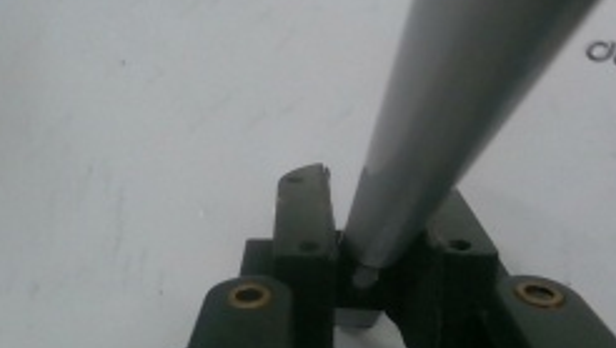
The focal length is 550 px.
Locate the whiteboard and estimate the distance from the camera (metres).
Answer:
[96, 131], 0.181 metres

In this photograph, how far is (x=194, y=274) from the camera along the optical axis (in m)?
0.144

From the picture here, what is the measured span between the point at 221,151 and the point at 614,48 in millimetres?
102

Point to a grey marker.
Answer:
(484, 43)

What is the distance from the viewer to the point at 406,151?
2.23 inches

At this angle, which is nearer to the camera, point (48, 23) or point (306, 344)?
point (306, 344)

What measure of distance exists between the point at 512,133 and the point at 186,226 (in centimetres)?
8.8

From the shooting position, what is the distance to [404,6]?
15.1cm

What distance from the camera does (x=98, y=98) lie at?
187 millimetres

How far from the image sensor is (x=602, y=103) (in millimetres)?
118

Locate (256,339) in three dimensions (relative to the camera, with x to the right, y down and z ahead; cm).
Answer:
(-0.6, 1.9, 6.3)

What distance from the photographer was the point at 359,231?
81 millimetres

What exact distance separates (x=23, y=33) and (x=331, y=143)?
0.502ft

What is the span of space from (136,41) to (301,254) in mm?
140

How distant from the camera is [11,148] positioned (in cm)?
19.5

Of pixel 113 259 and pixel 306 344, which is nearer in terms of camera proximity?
pixel 306 344

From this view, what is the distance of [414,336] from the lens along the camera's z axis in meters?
0.084

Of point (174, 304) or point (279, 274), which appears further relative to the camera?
point (174, 304)

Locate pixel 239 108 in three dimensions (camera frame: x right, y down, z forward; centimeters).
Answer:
(-2.0, -1.9, 16.0)
